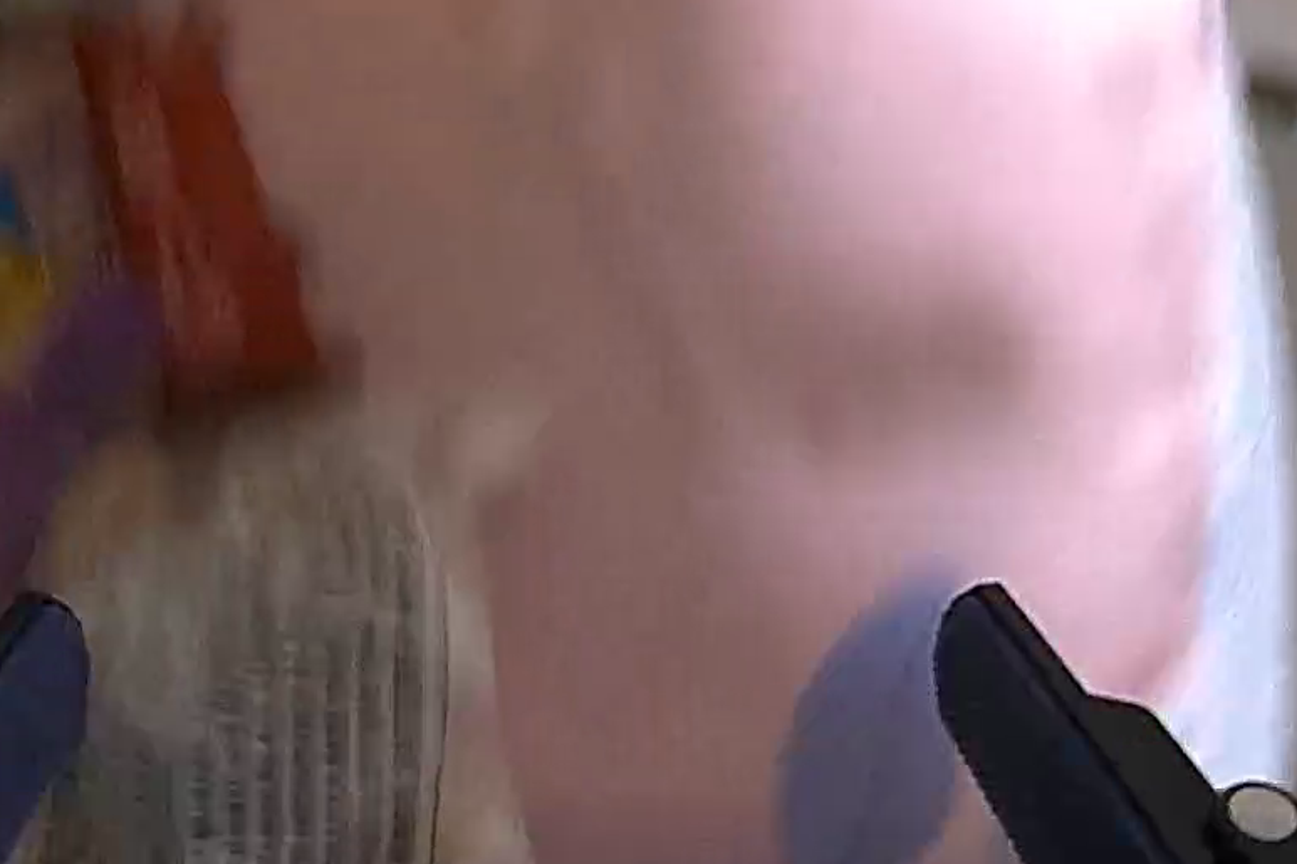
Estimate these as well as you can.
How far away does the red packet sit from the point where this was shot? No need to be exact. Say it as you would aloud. Sixteen centimetres.
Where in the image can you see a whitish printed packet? (311,720)
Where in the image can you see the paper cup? Can't see any paper cup.
